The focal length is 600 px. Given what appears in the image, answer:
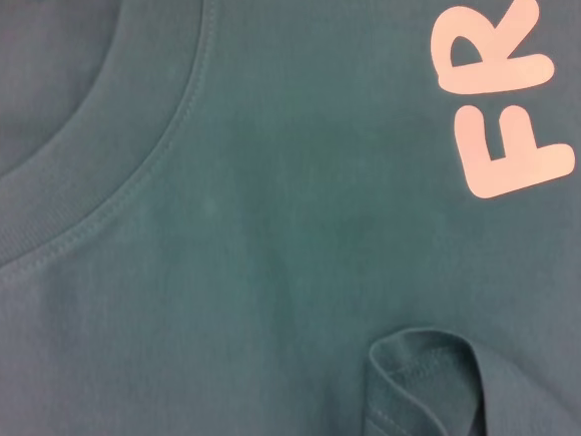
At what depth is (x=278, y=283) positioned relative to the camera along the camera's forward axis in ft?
0.65

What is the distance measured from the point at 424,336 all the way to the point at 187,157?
0.340 ft

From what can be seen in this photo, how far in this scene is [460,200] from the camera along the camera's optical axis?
0.728ft

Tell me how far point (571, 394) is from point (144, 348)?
0.544 feet

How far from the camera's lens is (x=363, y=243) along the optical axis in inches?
8.21

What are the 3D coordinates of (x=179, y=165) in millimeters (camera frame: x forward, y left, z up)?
(188, 34, 16)

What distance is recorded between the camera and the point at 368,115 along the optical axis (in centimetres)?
21.0

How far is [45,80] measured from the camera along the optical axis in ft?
0.57

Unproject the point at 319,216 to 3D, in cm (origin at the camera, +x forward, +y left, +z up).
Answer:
(20.3, -1.0, 0.0)

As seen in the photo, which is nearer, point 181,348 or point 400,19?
point 181,348

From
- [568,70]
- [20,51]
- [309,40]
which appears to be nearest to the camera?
[20,51]

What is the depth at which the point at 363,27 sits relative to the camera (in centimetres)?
20.9

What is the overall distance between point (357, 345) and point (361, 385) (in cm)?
1.4

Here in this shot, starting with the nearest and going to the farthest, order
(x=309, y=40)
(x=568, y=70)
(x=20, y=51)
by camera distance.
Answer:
(x=20, y=51) < (x=309, y=40) < (x=568, y=70)

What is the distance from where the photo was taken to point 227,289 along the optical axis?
0.632 ft

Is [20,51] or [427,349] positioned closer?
[20,51]

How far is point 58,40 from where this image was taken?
0.578 feet

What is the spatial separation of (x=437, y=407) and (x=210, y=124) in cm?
12.7

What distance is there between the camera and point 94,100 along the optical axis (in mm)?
180

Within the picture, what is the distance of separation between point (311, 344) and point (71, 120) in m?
0.10

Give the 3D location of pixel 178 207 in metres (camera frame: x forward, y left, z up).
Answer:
(0.188, 0.034, 0.003)

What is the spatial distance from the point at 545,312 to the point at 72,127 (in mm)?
182

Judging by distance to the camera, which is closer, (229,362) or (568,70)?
(229,362)
